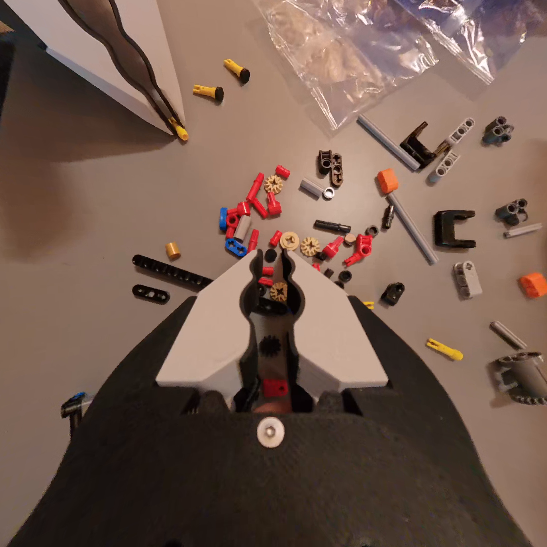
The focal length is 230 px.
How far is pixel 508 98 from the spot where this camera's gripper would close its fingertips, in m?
0.207

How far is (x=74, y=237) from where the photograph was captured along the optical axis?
155mm

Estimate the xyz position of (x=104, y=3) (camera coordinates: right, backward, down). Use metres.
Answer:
(-0.128, -0.174, -0.205)

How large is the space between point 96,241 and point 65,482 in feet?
0.490

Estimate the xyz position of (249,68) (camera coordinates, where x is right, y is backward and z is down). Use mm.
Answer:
(-18, -170, -152)

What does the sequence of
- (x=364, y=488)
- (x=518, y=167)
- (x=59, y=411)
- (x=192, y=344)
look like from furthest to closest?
1. (x=518, y=167)
2. (x=59, y=411)
3. (x=192, y=344)
4. (x=364, y=488)

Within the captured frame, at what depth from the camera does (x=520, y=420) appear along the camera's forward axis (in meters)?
0.145

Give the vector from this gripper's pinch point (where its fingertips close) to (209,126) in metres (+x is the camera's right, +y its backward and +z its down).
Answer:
(-0.047, -0.013, -0.091)

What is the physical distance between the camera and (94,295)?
0.151 m

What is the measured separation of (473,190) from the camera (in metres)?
0.162

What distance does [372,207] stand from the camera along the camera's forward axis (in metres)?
0.160

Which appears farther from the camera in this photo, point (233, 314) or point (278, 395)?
point (278, 395)

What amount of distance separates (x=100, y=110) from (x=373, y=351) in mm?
230

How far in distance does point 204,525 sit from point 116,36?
10.90 inches

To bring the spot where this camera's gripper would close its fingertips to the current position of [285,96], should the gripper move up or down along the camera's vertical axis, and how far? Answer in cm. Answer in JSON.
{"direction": "up", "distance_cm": 11.5}

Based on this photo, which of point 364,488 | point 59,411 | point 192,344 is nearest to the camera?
point 364,488

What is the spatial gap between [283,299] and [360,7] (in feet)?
0.746

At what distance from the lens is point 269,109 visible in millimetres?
167

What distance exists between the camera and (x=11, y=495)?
137 millimetres

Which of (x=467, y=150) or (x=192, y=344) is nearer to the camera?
(x=192, y=344)

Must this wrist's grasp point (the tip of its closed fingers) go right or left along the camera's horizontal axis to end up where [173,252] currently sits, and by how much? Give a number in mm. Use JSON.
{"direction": "left", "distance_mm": 65}

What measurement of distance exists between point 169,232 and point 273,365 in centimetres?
11.3

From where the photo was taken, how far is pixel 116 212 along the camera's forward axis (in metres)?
0.158

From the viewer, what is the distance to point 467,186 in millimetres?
162

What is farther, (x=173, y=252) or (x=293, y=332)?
(x=173, y=252)

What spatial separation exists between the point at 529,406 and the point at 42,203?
34.8 cm

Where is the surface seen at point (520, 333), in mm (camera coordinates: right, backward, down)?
(163, -151, 40)
